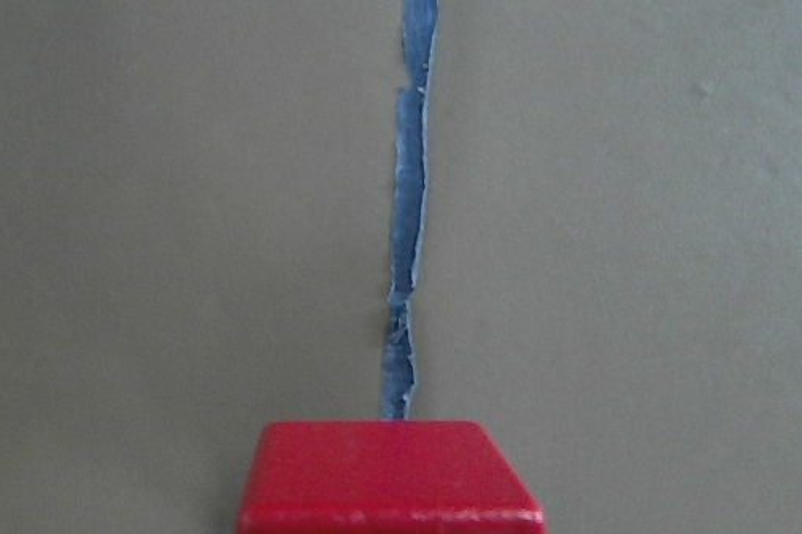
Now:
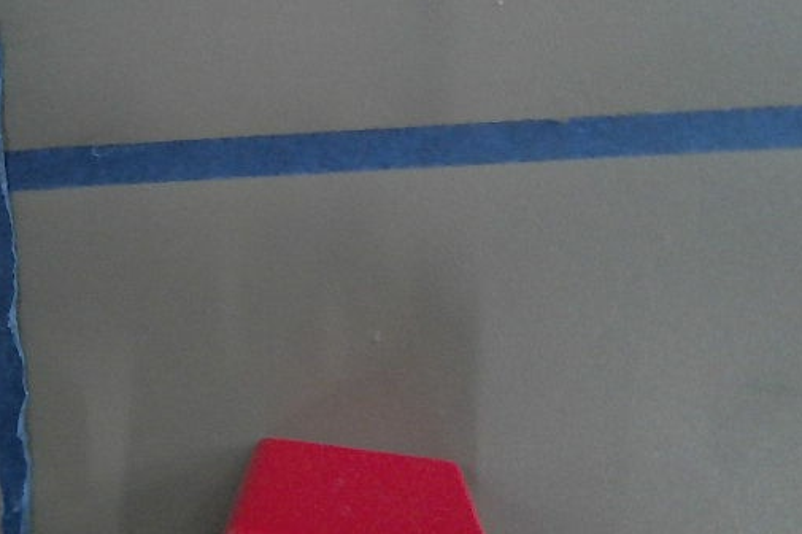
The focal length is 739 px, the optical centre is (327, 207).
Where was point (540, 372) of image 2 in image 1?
out of view
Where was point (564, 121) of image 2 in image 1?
out of view
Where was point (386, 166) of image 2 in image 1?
out of view
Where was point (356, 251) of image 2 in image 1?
out of view
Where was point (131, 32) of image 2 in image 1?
out of view
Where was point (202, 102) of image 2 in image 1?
out of view
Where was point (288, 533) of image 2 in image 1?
moved
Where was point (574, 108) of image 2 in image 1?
out of view
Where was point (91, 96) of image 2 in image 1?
out of view
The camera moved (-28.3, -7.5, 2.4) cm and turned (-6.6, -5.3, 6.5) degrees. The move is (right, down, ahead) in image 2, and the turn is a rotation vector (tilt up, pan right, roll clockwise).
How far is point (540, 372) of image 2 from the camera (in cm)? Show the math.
In image 1: out of view, so can't triangulate
Depth ~ 17.9 cm
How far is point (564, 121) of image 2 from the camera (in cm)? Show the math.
In image 1: out of view, so can't triangulate
Depth ~ 17.5 cm
